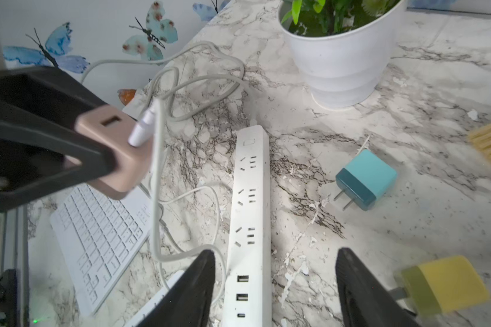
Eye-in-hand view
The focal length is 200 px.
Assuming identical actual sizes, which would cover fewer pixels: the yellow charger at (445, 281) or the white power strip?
the white power strip
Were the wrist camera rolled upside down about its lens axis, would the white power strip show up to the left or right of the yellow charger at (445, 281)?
right
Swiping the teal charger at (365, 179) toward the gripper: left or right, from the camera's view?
left
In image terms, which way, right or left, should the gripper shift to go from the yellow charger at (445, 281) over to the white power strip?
left
